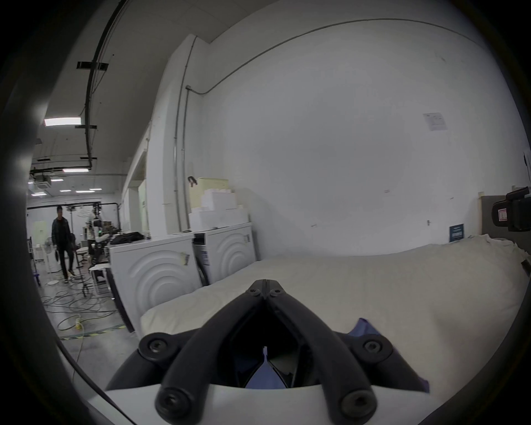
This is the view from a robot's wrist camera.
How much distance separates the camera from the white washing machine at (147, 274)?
66.4 centimetres
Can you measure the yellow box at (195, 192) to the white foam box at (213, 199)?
32.2 centimetres
